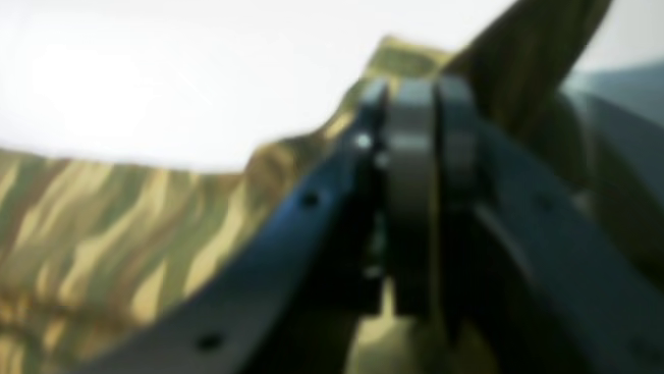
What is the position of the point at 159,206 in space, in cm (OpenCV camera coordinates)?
(-8.4, 0.9, 29.9)

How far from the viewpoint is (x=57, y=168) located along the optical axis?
0.356 m

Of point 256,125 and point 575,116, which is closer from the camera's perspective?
point 575,116

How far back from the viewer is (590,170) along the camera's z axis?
0.179 metres

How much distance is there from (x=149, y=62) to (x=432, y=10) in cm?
17.7

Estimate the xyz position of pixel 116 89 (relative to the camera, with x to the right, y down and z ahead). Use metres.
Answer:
(-0.122, -0.058, 0.346)

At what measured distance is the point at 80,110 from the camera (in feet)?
1.180

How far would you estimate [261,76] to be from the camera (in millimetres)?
284

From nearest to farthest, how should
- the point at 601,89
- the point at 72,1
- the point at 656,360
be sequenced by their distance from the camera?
1. the point at 656,360
2. the point at 601,89
3. the point at 72,1

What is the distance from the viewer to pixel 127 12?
14.17 inches

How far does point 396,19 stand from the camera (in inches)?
9.66

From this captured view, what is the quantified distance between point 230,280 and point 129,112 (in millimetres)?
284

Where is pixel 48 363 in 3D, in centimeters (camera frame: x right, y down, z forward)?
(-13.7, 8.6, 30.9)

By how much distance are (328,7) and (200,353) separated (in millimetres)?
233

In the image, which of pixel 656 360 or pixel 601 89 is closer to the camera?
pixel 656 360

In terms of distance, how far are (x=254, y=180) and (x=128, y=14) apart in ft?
0.539

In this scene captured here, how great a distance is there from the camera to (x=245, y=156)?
0.908ft

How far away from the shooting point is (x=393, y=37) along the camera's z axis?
0.244 meters

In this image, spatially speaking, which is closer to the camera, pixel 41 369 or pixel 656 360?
pixel 656 360

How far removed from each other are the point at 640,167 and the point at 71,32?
35.7cm

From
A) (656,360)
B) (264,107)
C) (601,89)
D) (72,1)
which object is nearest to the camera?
(656,360)

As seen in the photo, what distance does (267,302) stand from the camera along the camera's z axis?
0.068 meters
